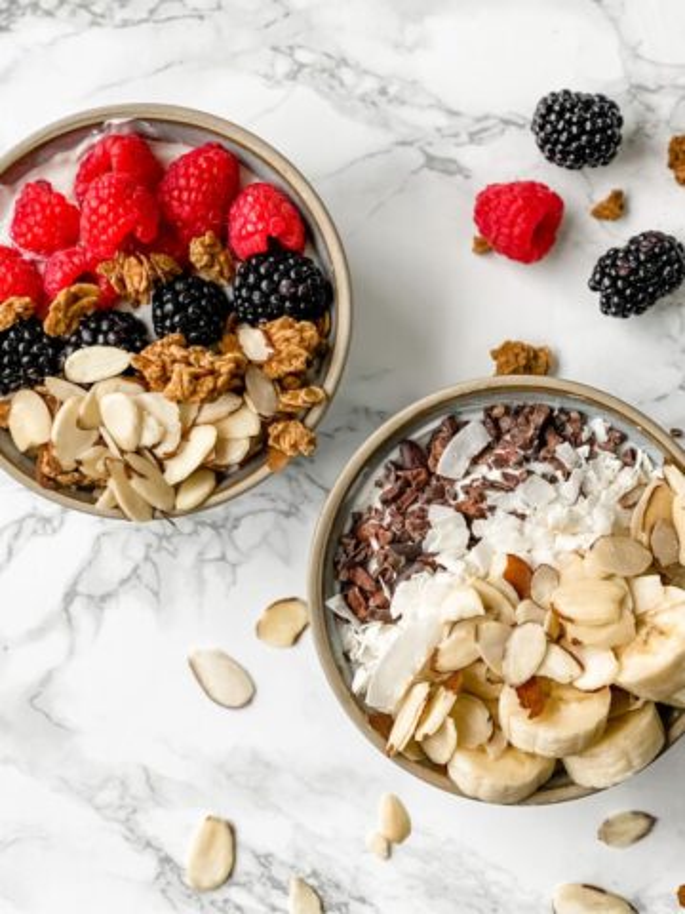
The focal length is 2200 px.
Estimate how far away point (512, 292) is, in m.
0.66
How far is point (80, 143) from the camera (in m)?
0.63
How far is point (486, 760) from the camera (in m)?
0.60
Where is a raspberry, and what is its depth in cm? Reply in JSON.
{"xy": [198, 191], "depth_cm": 61.3}
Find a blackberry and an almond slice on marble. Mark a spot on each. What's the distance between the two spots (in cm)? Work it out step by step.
Blackberry: pixel (280, 288), depth ≈ 60.6 cm
Almond slice on marble: pixel (212, 855), depth ≈ 68.0 cm
Difference across the image ≈ 17.1 cm
Depth difference = 68.0 − 60.6 = 7.4 cm
Distance = √(difference across the image² + depth difference²) = √(17.1² + 7.4²) = 18.6 cm
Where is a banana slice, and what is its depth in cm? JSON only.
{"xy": [556, 720], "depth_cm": 58.9}
